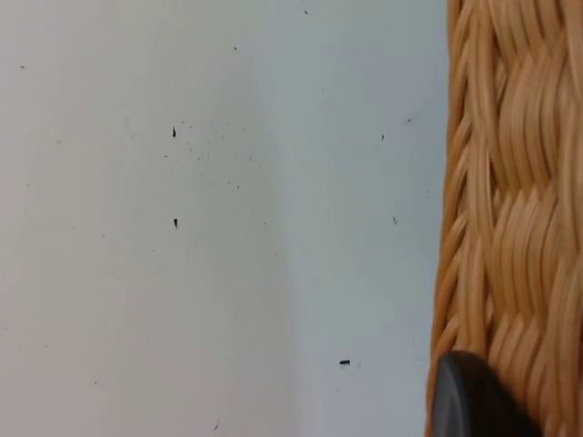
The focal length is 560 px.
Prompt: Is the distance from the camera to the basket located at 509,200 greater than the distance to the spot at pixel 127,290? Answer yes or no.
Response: No

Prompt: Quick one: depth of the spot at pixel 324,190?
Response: 0.398 m

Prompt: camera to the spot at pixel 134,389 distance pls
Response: 0.308 m

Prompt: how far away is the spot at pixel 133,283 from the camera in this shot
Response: 0.318 m

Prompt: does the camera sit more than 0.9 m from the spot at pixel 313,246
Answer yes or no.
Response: No

